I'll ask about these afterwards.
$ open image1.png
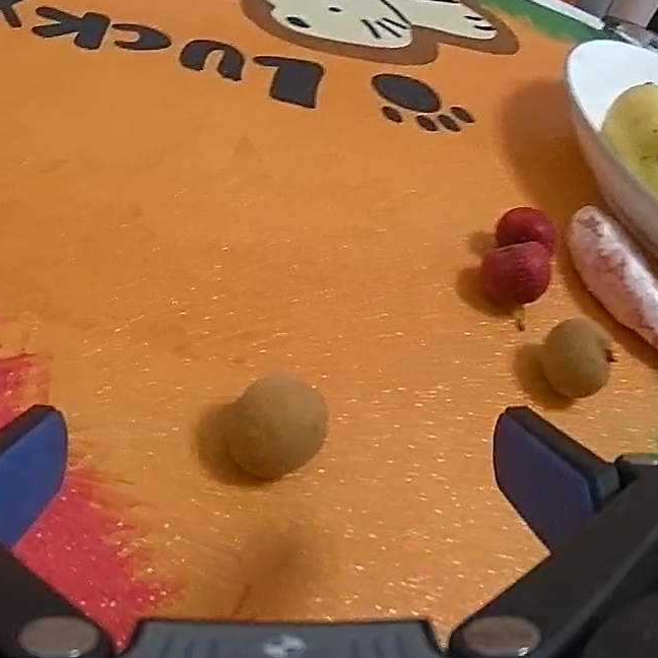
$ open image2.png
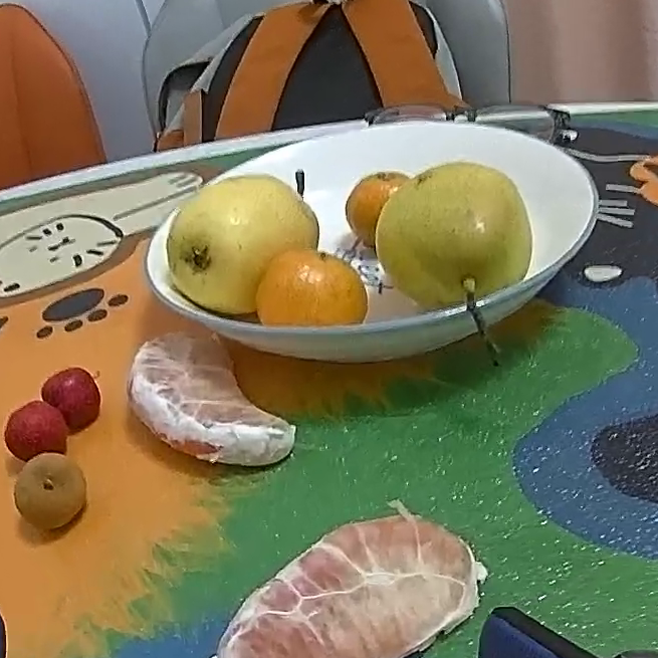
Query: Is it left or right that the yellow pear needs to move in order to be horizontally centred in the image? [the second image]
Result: Right.
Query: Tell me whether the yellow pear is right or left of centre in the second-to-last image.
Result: Right.
